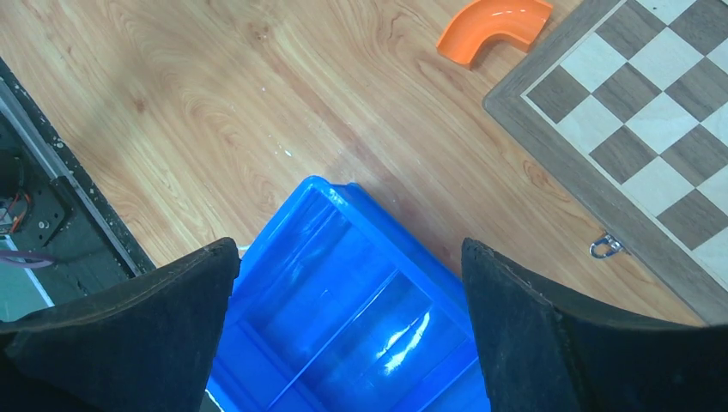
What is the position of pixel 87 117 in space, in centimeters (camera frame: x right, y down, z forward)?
(-33.2, -10.5, 44.3)

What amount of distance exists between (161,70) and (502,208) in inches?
15.12

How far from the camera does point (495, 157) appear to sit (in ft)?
1.002

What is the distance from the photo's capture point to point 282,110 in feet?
1.192

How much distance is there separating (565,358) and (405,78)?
0.290m

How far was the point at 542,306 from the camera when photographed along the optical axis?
0.080 meters

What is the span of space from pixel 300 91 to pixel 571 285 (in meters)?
0.292

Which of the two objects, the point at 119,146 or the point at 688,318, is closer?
the point at 688,318

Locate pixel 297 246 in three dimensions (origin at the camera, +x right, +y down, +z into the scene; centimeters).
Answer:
(-5.9, 4.0, 34.6)

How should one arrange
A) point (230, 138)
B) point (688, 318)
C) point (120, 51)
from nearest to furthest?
1. point (688, 318)
2. point (230, 138)
3. point (120, 51)

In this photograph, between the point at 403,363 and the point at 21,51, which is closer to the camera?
the point at 403,363

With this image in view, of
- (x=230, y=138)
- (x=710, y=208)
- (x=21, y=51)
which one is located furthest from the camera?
(x=21, y=51)

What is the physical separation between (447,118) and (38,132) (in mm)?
519

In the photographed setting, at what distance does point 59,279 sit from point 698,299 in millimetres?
648

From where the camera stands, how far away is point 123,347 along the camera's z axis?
3.11 inches

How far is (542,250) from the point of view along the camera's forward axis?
29.8 cm

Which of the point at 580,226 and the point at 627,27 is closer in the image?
the point at 627,27

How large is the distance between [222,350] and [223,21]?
0.323 m

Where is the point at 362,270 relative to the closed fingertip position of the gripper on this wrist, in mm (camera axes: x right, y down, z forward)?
(8, 44, 192)

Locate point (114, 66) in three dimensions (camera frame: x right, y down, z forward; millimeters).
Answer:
(-287, -161, 426)

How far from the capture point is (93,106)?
439mm

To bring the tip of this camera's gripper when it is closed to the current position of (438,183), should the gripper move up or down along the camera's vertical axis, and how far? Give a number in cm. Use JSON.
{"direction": "up", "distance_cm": 3.6}

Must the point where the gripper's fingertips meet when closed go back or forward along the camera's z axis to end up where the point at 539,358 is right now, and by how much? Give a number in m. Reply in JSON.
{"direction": "back", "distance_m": 0.068}

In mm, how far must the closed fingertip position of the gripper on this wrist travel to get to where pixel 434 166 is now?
192

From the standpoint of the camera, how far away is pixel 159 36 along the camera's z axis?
1.328 feet

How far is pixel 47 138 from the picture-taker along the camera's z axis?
0.470 m

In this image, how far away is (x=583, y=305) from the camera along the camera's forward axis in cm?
7.9
